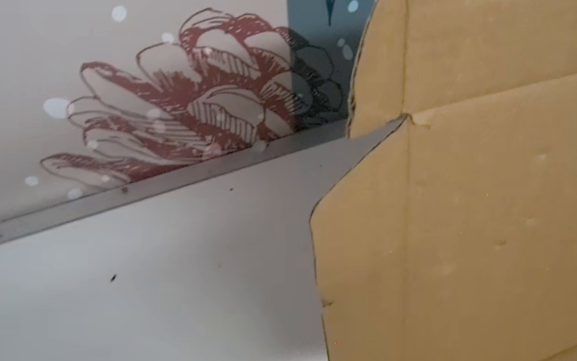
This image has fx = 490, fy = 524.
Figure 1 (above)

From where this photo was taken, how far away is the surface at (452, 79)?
18.4 cm.
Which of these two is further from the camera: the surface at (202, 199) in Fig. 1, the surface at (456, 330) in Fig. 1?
The surface at (202, 199) in Fig. 1.
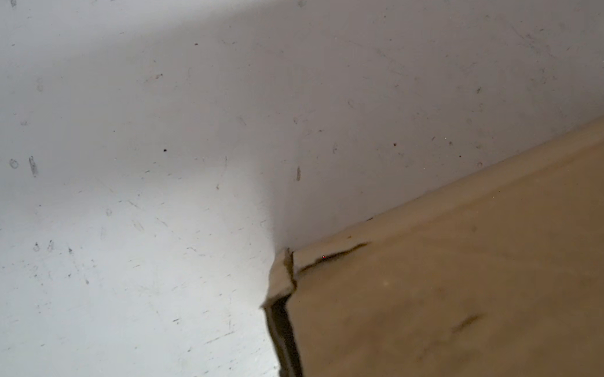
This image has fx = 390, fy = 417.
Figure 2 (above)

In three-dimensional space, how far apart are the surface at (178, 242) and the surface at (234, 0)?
15.0 cm.
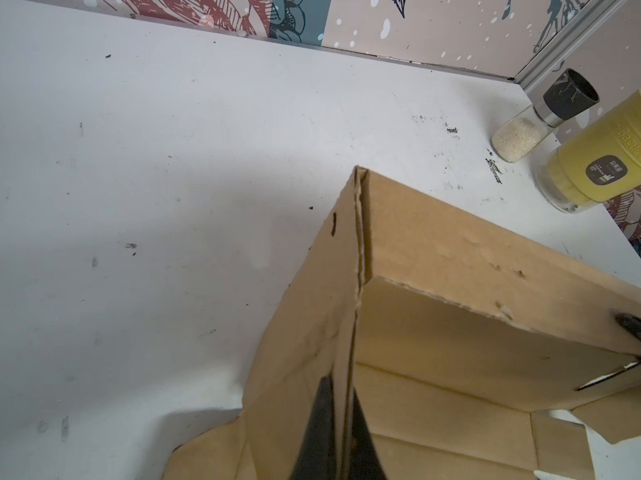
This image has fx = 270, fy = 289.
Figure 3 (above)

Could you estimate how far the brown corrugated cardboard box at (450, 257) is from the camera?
10.1 cm.
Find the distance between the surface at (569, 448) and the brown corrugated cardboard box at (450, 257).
29.0 cm.
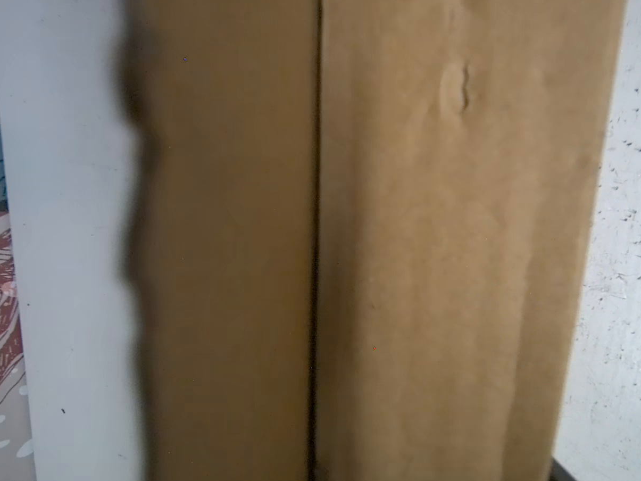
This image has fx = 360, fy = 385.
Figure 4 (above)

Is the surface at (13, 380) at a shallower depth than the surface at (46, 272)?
No.
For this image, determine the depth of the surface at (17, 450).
50.3 cm.
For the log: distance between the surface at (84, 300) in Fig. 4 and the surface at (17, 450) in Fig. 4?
26.4 cm.
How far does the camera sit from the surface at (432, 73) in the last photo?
6.0 cm.
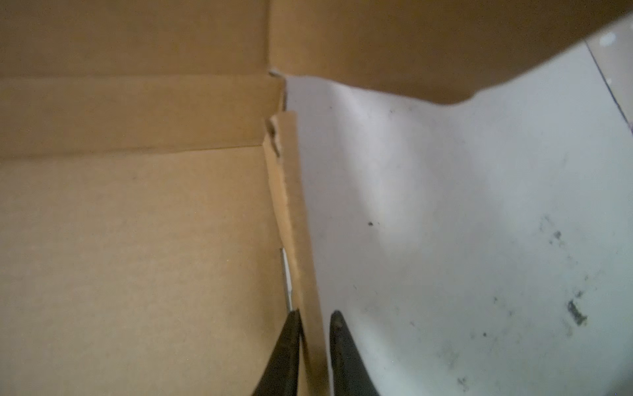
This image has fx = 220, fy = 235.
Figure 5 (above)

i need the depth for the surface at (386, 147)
12.9 cm.
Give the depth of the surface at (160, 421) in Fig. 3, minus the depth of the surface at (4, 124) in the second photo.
-6.4 cm.
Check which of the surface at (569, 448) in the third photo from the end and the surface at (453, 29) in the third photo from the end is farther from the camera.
The surface at (453, 29) in the third photo from the end.
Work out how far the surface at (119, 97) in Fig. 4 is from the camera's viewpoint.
33.7 cm.
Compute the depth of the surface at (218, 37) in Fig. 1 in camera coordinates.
41.3 cm.
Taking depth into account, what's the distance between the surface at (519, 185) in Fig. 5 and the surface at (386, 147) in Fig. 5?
10.8 cm.
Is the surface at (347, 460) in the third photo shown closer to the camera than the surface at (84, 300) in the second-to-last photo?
Yes.
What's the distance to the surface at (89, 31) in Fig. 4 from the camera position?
34.4 cm.
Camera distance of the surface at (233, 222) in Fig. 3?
25.0 cm.
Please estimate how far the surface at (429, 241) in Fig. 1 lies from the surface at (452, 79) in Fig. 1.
7.2 cm.
